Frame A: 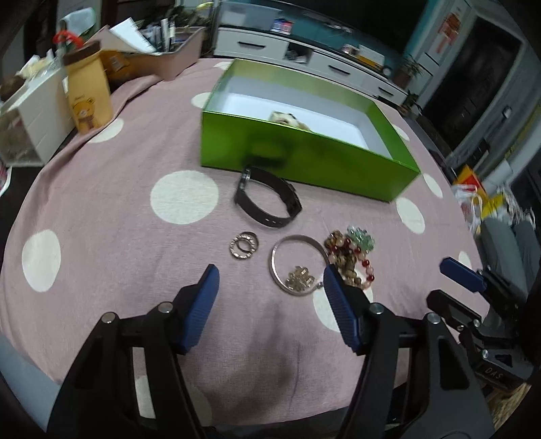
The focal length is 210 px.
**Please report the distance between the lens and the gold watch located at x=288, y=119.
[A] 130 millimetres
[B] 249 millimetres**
B

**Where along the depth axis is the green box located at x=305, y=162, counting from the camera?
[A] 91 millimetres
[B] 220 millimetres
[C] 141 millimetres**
B

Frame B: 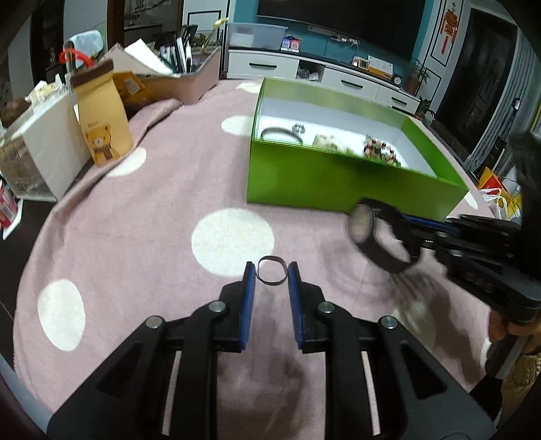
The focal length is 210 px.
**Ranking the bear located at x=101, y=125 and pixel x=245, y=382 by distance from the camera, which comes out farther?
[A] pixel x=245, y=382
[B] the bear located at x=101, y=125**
B

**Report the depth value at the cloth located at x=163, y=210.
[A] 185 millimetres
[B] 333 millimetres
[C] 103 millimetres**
A

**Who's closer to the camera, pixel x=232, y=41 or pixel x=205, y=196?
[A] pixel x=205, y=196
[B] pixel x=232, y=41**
A

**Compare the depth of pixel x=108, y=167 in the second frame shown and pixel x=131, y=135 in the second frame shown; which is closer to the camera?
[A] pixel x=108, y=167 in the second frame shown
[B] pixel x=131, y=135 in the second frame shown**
A

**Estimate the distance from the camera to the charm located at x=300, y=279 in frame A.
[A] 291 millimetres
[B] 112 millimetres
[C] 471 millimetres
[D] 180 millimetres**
D

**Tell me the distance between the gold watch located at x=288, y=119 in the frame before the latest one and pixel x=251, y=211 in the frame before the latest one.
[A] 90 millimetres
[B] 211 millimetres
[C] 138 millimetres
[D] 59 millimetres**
C

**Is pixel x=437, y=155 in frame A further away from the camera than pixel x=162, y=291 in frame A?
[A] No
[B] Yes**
B

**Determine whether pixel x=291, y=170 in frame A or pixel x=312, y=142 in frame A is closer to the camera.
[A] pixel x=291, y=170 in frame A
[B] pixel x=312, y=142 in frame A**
B

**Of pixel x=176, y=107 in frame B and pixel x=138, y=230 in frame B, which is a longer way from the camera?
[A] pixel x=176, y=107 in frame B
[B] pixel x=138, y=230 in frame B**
A

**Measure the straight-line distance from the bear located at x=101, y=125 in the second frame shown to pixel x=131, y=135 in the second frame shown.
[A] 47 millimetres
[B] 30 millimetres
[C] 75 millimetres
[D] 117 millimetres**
C

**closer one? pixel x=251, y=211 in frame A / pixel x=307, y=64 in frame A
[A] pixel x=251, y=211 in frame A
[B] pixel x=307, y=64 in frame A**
A

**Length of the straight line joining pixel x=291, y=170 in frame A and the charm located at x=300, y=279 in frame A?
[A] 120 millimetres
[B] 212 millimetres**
A

